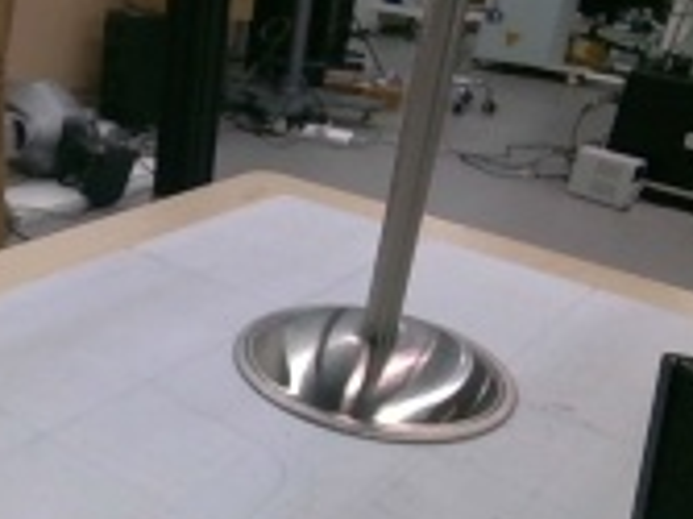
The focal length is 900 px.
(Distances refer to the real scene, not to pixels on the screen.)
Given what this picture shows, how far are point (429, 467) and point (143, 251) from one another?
278 millimetres

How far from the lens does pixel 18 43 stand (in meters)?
3.187

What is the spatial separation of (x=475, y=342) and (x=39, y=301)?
0.259 meters

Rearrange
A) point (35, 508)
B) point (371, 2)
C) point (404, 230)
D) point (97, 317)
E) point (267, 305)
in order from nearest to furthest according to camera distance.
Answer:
point (35, 508)
point (404, 230)
point (97, 317)
point (267, 305)
point (371, 2)

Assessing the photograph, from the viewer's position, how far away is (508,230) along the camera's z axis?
301.3 cm

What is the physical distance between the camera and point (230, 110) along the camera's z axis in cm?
389.0

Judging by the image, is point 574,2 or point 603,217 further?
point 574,2

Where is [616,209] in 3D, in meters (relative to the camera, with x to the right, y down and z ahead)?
(0.895, -0.159, 3.420)

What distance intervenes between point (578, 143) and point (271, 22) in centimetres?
138.4

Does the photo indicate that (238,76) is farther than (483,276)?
Yes

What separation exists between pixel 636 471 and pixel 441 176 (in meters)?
3.095

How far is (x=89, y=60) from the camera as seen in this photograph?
352.7cm

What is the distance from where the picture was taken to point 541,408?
1.625 feet

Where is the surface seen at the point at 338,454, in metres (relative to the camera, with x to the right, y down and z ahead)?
(-0.005, 0.090, 0.420)

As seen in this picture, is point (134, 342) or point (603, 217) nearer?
point (134, 342)

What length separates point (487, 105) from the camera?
15.775 ft

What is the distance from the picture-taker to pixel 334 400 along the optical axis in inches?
17.92

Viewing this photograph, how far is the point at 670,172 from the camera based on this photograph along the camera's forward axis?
352.6 centimetres

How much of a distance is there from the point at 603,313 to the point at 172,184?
43.72 inches

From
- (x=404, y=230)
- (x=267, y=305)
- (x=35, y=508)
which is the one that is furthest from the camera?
(x=267, y=305)

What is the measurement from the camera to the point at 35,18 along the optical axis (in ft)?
10.578

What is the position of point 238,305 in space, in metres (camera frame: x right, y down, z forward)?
(-0.067, 0.028, 0.556)

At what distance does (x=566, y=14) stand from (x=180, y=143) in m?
4.288
